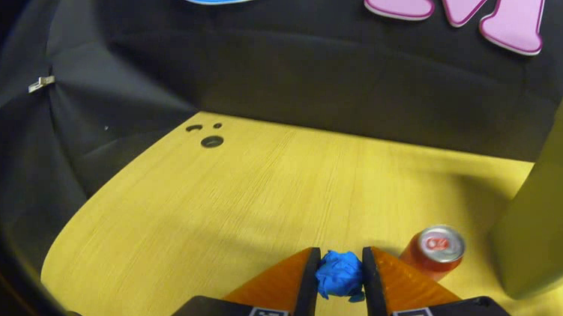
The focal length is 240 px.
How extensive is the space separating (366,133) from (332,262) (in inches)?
17.04

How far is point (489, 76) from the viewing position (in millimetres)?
299

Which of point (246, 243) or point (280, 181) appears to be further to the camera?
point (280, 181)

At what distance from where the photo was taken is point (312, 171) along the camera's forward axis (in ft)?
1.473

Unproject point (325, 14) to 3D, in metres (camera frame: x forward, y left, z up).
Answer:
(0.339, -0.061, 0.279)

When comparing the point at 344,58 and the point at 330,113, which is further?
the point at 330,113

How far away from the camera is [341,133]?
549mm

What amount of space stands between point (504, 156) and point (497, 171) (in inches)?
1.87

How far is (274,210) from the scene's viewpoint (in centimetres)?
36.8

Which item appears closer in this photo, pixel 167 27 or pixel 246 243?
pixel 246 243

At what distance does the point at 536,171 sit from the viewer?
7.19 inches

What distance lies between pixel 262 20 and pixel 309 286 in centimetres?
45.2

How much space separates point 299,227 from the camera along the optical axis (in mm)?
339

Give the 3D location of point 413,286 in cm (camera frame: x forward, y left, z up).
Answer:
(8.3, -5.5, -6.9)

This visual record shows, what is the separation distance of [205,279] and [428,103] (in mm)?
514

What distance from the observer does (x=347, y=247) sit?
0.304 metres

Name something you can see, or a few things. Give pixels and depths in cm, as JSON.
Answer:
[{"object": "crumpled paper", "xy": [339, 275], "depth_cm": 11.8}, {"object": "pop can", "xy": [434, 250], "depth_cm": 17.7}, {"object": "desktop", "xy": [218, 206], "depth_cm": 37.6}]

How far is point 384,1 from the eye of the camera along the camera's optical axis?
11.29 inches
